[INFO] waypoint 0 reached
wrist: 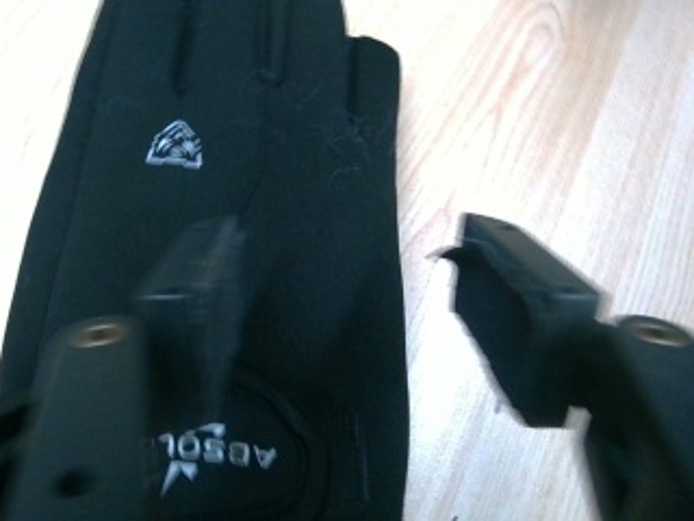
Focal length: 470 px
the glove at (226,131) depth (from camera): 6.2 inches
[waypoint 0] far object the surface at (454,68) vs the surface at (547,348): the surface at (454,68)
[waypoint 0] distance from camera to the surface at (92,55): 6.4 inches
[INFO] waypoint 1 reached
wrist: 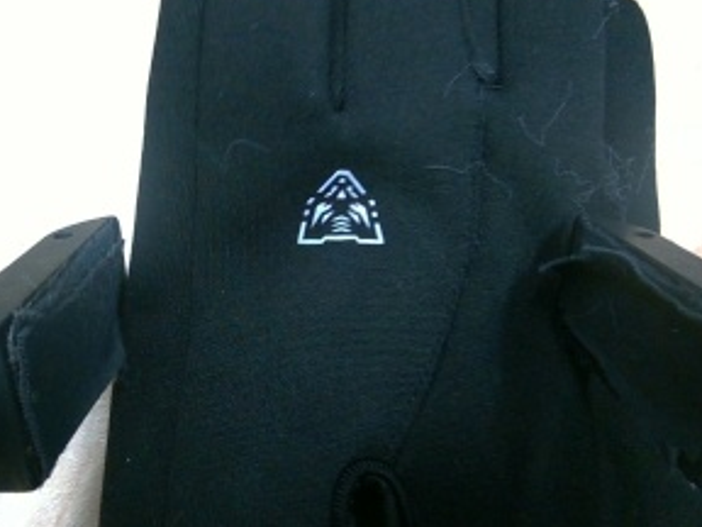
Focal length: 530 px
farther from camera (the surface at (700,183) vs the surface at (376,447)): the surface at (700,183)
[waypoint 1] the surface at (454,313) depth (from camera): 3.9 inches
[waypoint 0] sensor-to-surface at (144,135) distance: 5.9 inches
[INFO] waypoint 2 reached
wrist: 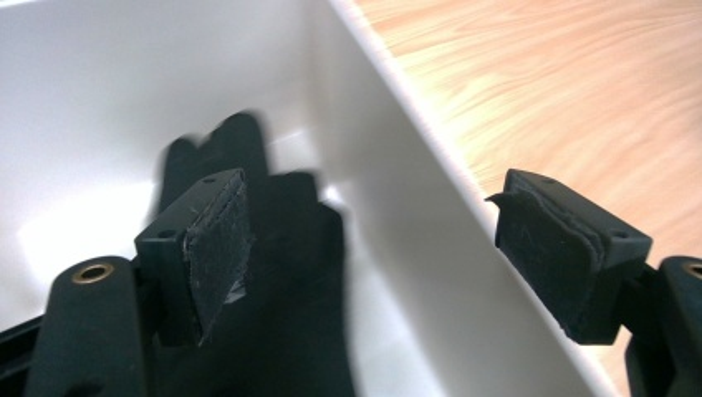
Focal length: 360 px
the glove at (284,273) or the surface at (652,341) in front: the surface at (652,341)
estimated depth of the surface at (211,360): 8.2 inches
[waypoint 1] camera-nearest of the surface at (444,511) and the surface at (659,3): the surface at (444,511)
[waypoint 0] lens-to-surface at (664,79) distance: 8.5 inches
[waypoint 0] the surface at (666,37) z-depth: 8.9 inches
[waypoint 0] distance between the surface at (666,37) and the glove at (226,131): 8.2 inches
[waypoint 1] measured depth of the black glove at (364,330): 3.7 inches
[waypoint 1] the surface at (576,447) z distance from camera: 3.8 inches
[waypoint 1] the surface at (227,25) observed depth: 4.2 inches
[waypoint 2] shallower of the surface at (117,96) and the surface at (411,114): the surface at (411,114)
